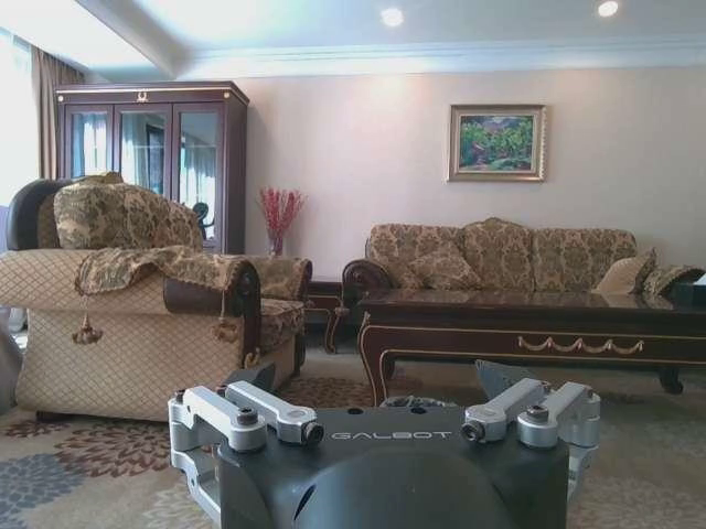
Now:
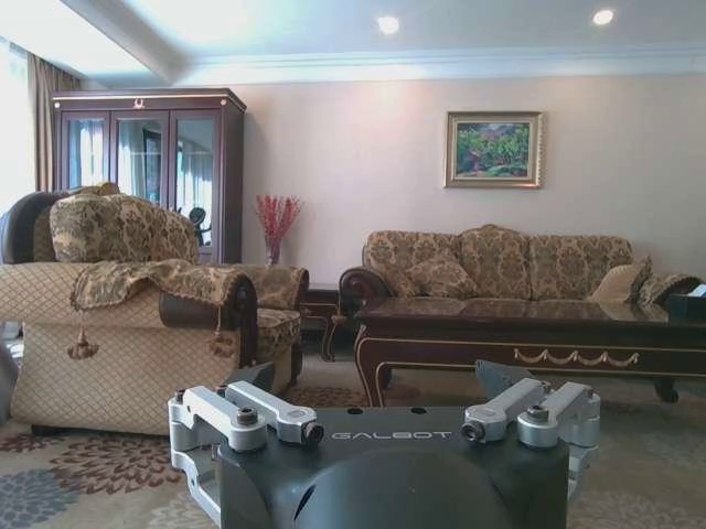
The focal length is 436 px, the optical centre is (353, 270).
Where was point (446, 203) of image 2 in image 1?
[449, 196]
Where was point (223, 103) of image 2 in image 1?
[226, 96]
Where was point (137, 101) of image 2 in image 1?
[140, 95]
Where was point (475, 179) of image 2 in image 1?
[479, 172]
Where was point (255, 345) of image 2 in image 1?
[258, 333]
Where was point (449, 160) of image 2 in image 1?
[452, 153]
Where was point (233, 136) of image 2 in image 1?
[236, 129]
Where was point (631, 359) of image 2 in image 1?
[636, 347]
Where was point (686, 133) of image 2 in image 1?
[691, 126]
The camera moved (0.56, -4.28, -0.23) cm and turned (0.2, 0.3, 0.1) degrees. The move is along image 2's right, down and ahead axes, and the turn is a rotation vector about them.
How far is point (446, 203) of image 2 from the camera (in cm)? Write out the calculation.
Match in image 1: (449, 196)
Lens distortion: small
Without the rotation = (449, 196) rotated by (-0.2, -0.3, -0.1) degrees = (446, 197)
Parallax in y = 197 - 203 = -6 px, too small to triangulate
Estimated depth ~ 370.6 cm
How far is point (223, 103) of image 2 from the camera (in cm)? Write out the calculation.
Match in image 1: (226, 96)
Lens distortion: small
Without the rotation = (226, 96) rotated by (-0.2, -0.3, -0.1) degrees = (223, 98)
Parallax in y = 98 - 103 = -5 px, too small to triangulate
Estimated depth ~ 344.8 cm
